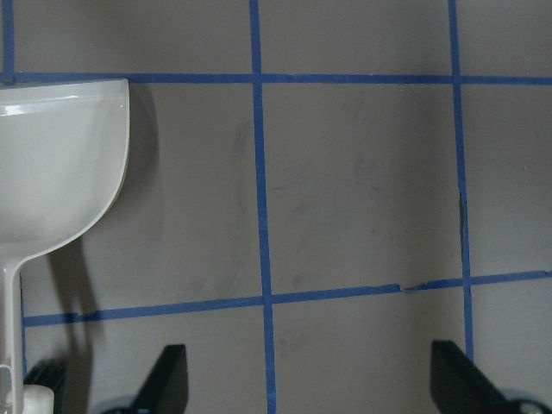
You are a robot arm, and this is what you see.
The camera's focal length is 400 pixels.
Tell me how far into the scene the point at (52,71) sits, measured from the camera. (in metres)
0.391 m
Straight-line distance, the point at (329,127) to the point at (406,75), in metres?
0.111 m
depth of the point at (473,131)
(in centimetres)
47.0 cm
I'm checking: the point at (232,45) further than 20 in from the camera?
nope
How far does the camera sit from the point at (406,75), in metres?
0.456 m
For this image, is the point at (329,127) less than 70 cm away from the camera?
yep
